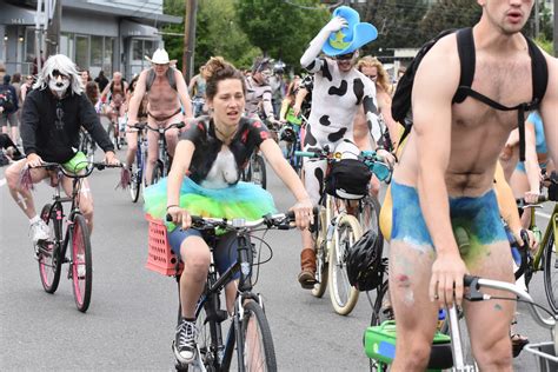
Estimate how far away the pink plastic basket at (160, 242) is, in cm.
944.3
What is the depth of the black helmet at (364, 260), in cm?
830.4
